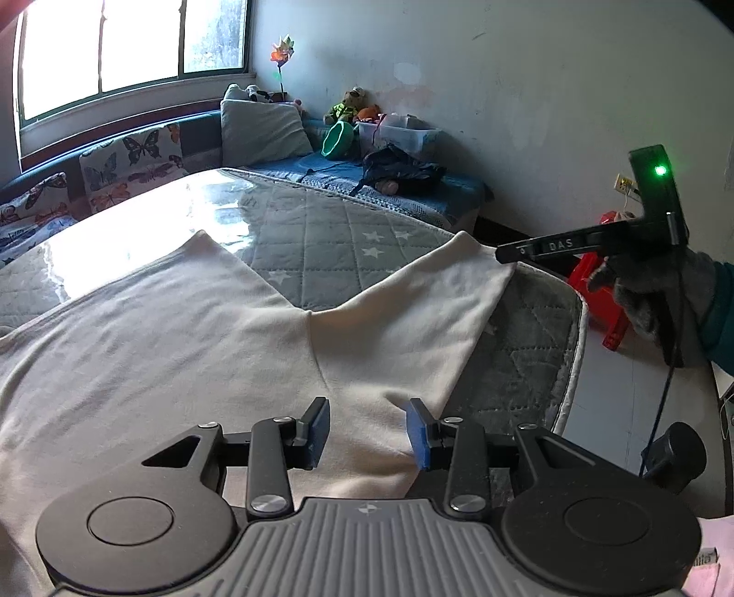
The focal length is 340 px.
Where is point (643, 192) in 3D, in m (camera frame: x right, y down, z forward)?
(0.220, -0.103, 0.190)

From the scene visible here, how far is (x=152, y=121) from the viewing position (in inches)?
66.23

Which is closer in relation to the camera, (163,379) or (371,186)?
(163,379)

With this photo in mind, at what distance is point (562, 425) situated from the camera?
193 millimetres

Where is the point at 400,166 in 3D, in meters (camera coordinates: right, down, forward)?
(0.150, -0.744, 1.507)

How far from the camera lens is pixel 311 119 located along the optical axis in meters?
2.148

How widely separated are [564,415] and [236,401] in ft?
0.698

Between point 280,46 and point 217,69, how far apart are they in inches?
32.49

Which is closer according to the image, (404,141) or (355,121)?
(404,141)

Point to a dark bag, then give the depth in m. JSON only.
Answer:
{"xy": [403, 171], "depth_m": 1.479}

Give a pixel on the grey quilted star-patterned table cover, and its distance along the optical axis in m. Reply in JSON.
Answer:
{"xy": [321, 230], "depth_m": 0.392}

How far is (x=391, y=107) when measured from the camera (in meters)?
1.890

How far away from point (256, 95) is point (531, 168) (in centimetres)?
184.0

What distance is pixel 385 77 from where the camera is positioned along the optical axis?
1.787 metres

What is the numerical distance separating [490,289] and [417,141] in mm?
1684

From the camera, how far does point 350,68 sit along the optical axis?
1876 millimetres

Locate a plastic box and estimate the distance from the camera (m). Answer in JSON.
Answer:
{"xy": [396, 134], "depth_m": 1.691}

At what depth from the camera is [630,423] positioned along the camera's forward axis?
1.002 metres

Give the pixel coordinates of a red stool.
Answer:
(596, 294)

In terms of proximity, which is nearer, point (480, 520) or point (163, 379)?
point (480, 520)

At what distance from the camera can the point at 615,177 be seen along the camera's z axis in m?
1.310
